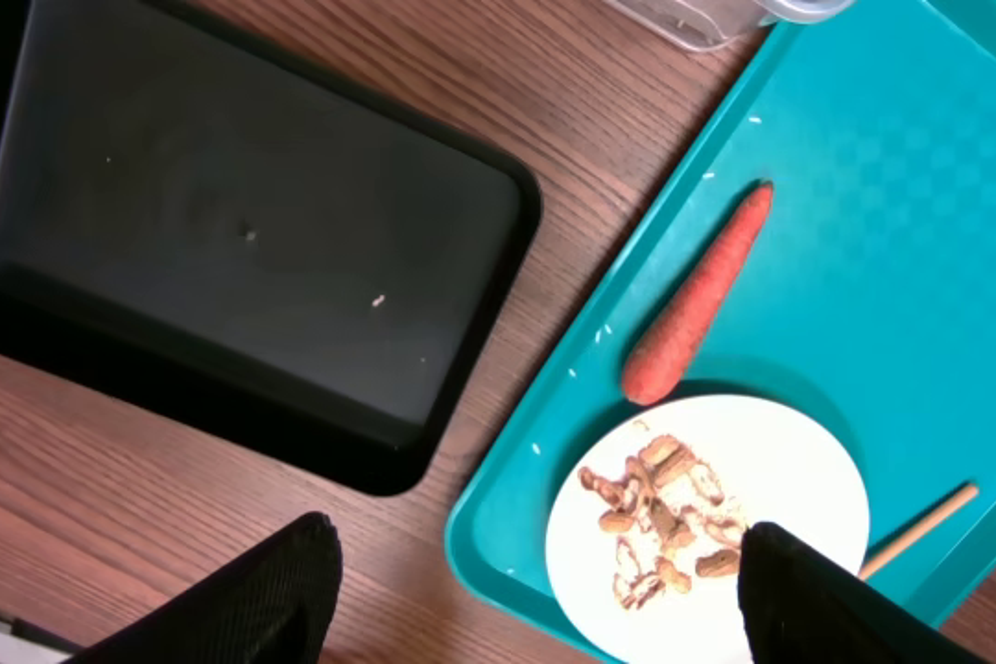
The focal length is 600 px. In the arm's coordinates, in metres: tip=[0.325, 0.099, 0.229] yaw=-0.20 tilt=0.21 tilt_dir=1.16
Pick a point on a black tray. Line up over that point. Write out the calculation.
Black tray: at (242, 257)
Spot straight below the gripper: (522, 285)
Offset right in the image ≈ -0.147 m
Offset up in the image ≈ 0.014 m
Image right, in the arm's axes = (cos(yaw), sin(yaw)) = (cos(-0.20), sin(-0.20)) = (0.980, -0.199)
Image up, in the arm's axes = (-sin(yaw), cos(yaw)) = (0.199, 0.980)
Move = offset right × image right + offset up × image up = -0.147 × (0.980, -0.199) + 0.014 × (0.199, 0.980) = (-0.141, 0.043) m
Goal = tip + move = (0.325, 0.099) + (-0.141, 0.043) = (0.184, 0.142) m
Length of the move = √((-0.141)² + 0.043²) = 0.147 m
Lined up before moving (within 0.02 m)? 0.147 ≥ 0.02, so no
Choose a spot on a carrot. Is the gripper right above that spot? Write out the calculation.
Carrot: at (661, 356)
Spot straight below the gripper: (522, 285)
Offset right in the image ≈ 0.071 m
Offset up in the image ≈ -0.033 m
Image right, in the arm's axes = (cos(yaw), sin(yaw)) = (cos(-0.20), sin(-0.20)) = (0.980, -0.199)
Image up, in the arm's axes = (-sin(yaw), cos(yaw)) = (0.199, 0.980)
Move = offset right × image right + offset up × image up = 0.071 × (0.980, -0.199) + (-0.033) × (0.199, 0.980) = (0.063, -0.046) m
Goal = tip + move = (0.325, 0.099) + (0.063, -0.046) = (0.388, 0.053) m
Length of the move = √(0.063² + (-0.046)²) = 0.078 m
Lined up (within 0.02 m)? 0.078 ≥ 0.02, so no
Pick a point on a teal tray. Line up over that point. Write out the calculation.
Teal tray: at (923, 320)
Spot straight below the gripper: (522, 285)
Offset right in the image ≈ 0.224 m
Offset up in the image ≈ -0.017 m
Image right, in the arm's axes = (cos(yaw), sin(yaw)) = (cos(-0.20), sin(-0.20)) = (0.980, -0.199)
Image up, in the arm's axes = (-sin(yaw), cos(yaw)) = (0.199, 0.980)
Move = offset right × image right + offset up × image up = 0.224 × (0.980, -0.199) + (-0.017) × (0.199, 0.980) = (0.216, -0.061) m
Goal = tip + move = (0.325, 0.099) + (0.216, -0.061) = (0.541, 0.038) m
Length of the move = √(0.216² + (-0.061)²) = 0.224 m
Lined up before moving (within 0.02 m)? 0.224 ≥ 0.02, so no
